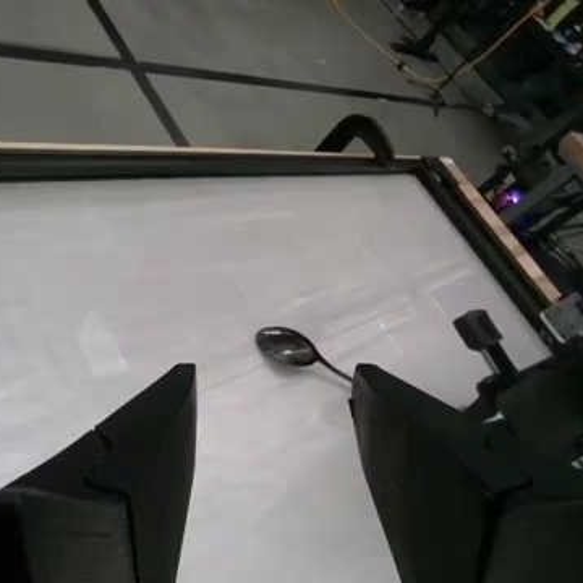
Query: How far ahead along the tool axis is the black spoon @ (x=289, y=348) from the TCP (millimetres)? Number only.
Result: 313
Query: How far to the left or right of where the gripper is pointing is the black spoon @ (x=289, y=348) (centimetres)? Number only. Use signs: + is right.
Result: +4.2
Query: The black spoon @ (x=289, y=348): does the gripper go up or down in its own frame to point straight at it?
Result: down
